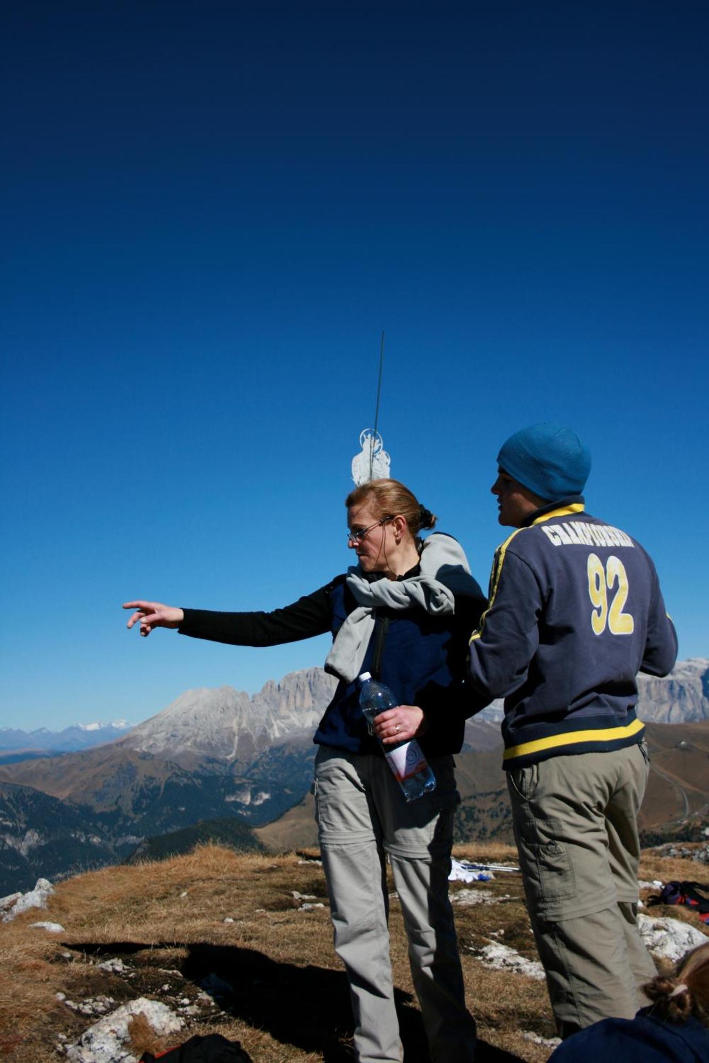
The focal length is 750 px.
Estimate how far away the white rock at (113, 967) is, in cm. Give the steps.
Endpoints: (97, 962), (130, 969)
Physical size: about 31.5 cm
Size in the image = sqrt((130 - 97)^2 + (969 - 962)^2) = 34 px
Depth = focal length * physical size / size in the image = 750 * 31.5 / 34 = 694.9 cm
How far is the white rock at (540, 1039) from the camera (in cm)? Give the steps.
Endpoints: (522, 1035), (560, 1043)
Physical size: about 29.2 cm
Size in the image = sqrt((560 - 522)^2 + (1043 - 1035)^2) = 39 px
Depth = focal length * physical size / size in the image = 750 * 29.2 / 39 = 561.5 cm
